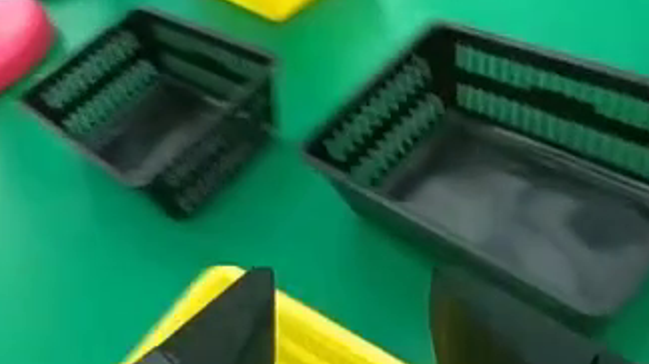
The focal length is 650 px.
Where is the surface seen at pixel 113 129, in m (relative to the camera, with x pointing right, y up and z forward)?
(-0.146, 0.037, 0.440)

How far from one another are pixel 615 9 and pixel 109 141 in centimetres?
33.1

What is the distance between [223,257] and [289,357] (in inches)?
3.51

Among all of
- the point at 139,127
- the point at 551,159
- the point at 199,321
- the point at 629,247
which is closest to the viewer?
the point at 199,321

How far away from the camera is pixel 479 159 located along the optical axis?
0.339 metres

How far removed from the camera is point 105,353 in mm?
317

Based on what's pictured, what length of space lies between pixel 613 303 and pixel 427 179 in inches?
5.31

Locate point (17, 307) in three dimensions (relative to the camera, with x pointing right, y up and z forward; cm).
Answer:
(-17.2, -7.0, 35.4)

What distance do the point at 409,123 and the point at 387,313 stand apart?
10.5cm

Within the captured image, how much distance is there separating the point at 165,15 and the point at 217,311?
0.369 m

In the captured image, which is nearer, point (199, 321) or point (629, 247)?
point (199, 321)

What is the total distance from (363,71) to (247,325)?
34.9 centimetres

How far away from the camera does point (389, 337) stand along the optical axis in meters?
0.286

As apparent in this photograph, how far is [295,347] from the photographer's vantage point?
0.257m

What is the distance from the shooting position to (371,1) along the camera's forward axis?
0.466m

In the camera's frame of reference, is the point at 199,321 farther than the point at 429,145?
No

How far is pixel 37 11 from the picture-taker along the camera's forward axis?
0.549 m

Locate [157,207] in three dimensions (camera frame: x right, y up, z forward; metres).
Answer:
(-0.099, -0.015, 0.379)

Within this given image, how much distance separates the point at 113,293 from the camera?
34.3 centimetres

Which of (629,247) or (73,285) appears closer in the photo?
(629,247)

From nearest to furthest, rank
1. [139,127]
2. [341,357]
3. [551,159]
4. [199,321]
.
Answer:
1. [199,321]
2. [341,357]
3. [551,159]
4. [139,127]

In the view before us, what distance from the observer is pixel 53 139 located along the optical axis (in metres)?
0.454

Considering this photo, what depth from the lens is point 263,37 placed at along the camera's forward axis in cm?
47.1
